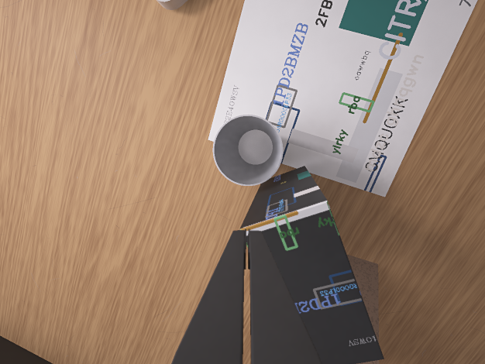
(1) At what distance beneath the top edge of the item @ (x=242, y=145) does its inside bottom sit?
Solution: 6.4 cm
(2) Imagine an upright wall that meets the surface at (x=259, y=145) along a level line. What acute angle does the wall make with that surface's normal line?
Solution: 0°
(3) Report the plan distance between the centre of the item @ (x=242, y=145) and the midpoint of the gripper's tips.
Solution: 3.8 cm
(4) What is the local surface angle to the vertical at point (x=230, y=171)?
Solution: 7°
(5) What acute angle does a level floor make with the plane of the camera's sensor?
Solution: 15°
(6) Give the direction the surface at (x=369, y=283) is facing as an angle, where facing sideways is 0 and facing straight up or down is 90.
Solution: 43°
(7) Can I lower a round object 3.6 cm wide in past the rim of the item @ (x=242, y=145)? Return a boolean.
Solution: true
